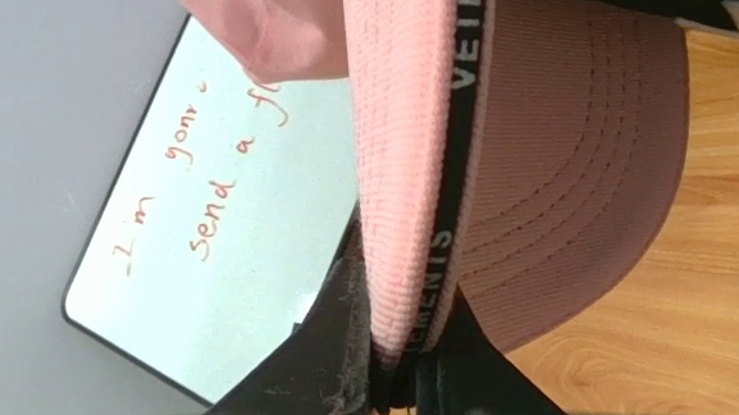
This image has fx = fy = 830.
Depth estimate for the point at <460, 19>, please.
A. 0.081 metres
B. 0.158 metres
A
What's the z-distance of the point at <281, 287> from the camera?
A. 0.376 metres
B. 0.210 metres
C. 1.202 metres
D. 0.672 metres
D
Could you work out the distance between the point at <515, 205> and the point at <295, 40>?
A. 0.201 metres
B. 0.287 metres
C. 0.141 metres
B
which one is more distant the point at <179, 191> or the point at <295, 40>
A. the point at <295, 40>
B. the point at <179, 191>
B
